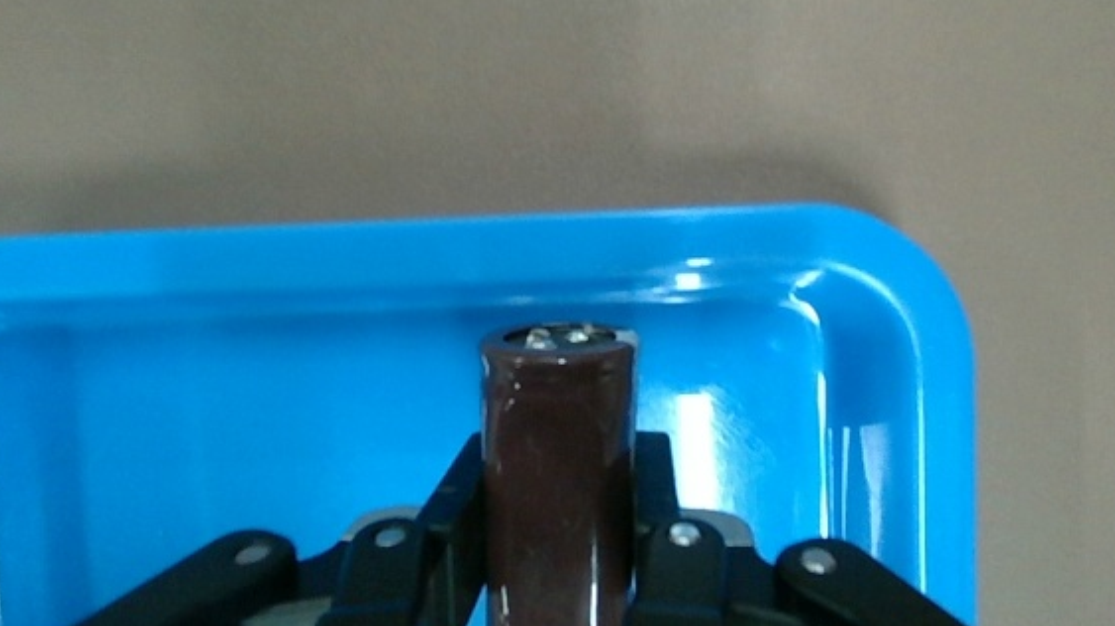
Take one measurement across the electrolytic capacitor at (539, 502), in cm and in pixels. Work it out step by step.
Actual span ≈ 2.5 cm
Edges: (486, 502), (632, 502)
Apparent span = 632 - 486 = 146 px
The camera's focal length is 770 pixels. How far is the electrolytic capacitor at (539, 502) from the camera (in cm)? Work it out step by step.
Depth = focal length · actual span / apparent span = 770 · 2.5 / 146 = 13.2 cm
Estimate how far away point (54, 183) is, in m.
0.189
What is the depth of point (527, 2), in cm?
18.7
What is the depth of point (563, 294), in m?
0.177
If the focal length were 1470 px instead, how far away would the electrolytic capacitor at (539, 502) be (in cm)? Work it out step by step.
Depth = focal length · actual span / apparent span = 1470 · 2.5 / 146 = 25.2 cm
